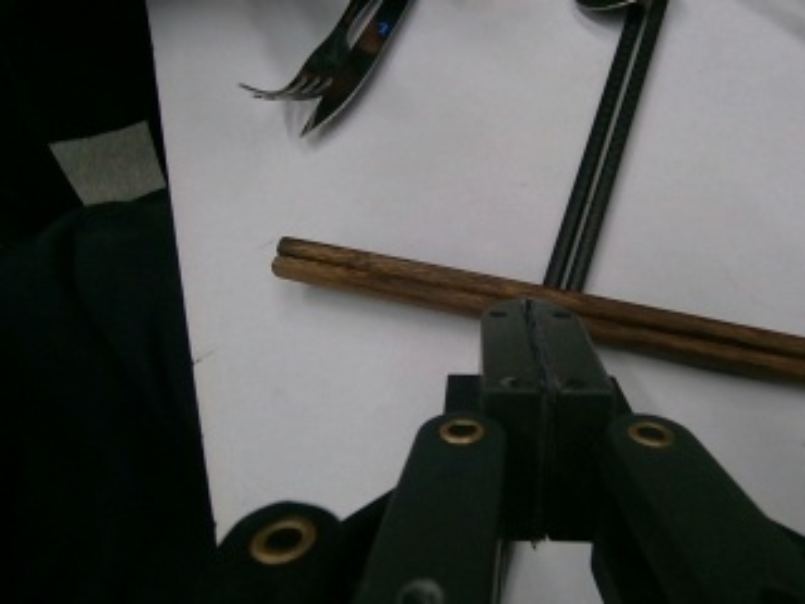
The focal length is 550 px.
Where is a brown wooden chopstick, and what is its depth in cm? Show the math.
Location: (705, 343)
Edges: (636, 348), (644, 308)
Apparent span = √((644 - 636)² + (348 - 308)²) = 41 px
Physical span ≈ 1.0 cm
Distance = focal length × physical span / apparent span = 550 × 1.0 / 41 = 13.4 cm
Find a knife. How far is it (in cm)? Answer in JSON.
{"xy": [378, 31], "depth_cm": 24.4}
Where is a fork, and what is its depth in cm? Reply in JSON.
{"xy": [308, 84], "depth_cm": 23.1}
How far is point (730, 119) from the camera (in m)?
0.183
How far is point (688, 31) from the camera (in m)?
0.213
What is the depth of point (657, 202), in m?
0.169
